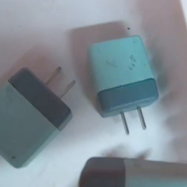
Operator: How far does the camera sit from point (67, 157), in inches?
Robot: 7 in
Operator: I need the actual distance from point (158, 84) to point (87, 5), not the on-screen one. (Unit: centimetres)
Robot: 8 cm
